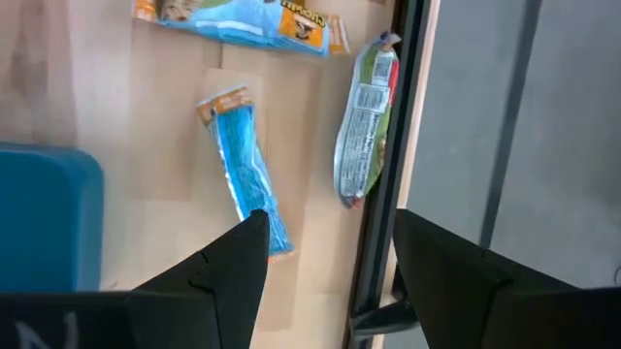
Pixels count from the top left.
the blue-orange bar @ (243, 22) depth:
7.9 inches
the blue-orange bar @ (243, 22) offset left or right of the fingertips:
left 2.0 inches
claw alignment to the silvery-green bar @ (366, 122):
right 1.3 inches, then up 0.3 inches
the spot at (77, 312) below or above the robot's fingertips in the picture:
below
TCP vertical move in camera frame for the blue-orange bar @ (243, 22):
up
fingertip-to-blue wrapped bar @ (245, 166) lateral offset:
left 2.1 inches
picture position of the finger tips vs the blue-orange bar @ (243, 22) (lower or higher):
lower
